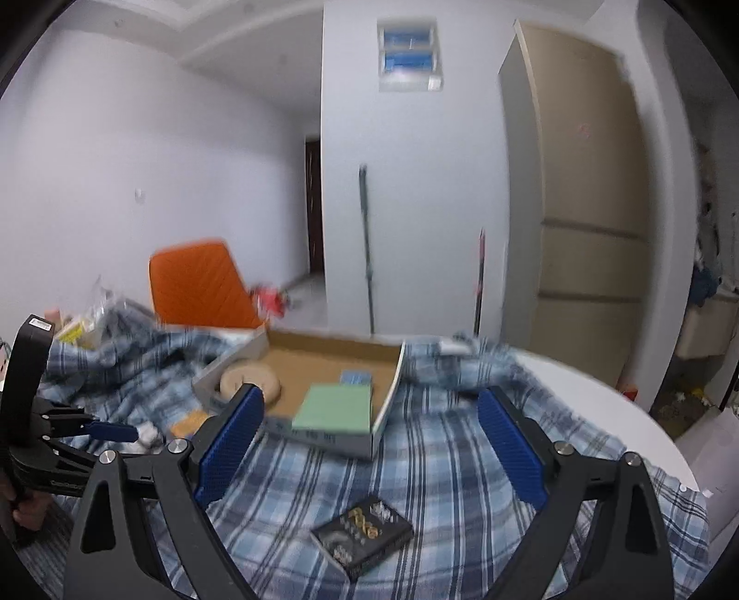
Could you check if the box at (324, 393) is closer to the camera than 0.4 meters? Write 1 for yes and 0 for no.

1

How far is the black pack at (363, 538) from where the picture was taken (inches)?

The camera is 6 inches from the black pack at (363, 538).

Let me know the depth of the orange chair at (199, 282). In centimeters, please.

About 91 centimeters from the camera.

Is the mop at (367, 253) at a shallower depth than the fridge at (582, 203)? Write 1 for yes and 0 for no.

0

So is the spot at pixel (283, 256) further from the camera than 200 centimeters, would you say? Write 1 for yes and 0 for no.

1

